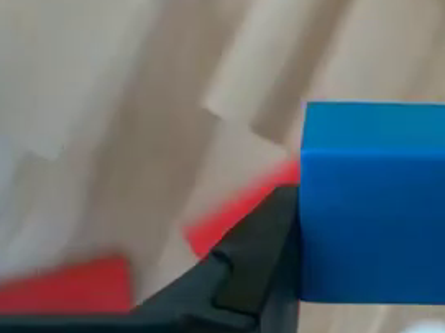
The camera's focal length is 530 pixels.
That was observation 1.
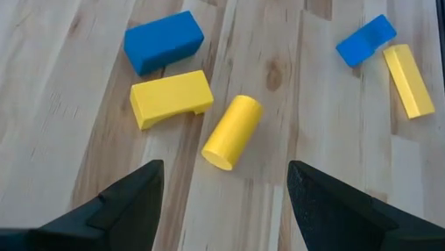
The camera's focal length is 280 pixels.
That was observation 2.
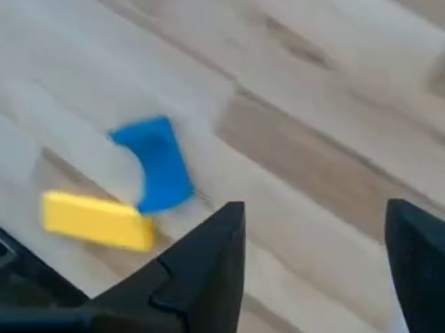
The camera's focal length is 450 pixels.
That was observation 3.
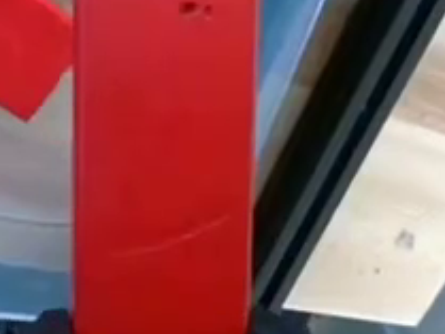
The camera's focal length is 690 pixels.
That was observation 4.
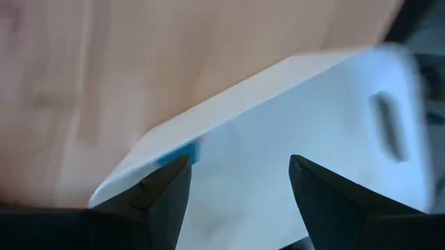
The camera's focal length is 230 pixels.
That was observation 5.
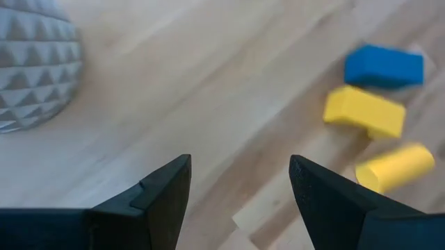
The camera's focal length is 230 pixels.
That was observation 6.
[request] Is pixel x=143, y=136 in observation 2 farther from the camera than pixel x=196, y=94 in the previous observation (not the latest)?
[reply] yes
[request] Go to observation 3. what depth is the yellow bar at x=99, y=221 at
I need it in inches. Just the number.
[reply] 13.8
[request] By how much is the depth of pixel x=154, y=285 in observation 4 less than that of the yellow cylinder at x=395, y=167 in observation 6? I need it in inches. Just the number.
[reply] 4.3
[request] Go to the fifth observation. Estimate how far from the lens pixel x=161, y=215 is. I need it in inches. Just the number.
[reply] 2.5
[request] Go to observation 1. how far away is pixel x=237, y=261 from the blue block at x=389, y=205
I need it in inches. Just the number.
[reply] 1.1
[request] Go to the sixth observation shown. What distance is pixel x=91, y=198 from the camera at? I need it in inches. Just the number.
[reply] 7.4
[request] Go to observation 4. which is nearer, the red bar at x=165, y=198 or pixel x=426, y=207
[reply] red bar at x=165, y=198
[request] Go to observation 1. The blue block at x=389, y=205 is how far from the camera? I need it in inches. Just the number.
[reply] 3.4
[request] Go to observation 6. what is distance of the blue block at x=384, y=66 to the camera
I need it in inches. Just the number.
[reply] 8.1
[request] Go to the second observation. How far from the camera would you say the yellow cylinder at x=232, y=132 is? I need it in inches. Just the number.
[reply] 9.1
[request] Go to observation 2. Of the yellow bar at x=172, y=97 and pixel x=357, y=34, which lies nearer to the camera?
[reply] yellow bar at x=172, y=97
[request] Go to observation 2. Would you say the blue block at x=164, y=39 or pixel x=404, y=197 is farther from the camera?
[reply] pixel x=404, y=197
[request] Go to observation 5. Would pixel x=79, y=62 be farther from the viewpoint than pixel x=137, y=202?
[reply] yes
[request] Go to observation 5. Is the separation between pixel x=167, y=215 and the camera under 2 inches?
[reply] no
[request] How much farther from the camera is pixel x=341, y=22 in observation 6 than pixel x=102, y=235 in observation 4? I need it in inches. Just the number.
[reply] 5.8
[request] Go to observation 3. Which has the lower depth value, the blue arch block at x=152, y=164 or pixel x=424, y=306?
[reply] pixel x=424, y=306
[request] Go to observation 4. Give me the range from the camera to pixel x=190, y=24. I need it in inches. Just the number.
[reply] 3.5
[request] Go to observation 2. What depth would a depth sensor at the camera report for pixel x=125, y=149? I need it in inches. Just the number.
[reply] 8.7
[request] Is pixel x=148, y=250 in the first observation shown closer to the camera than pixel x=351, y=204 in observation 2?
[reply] no
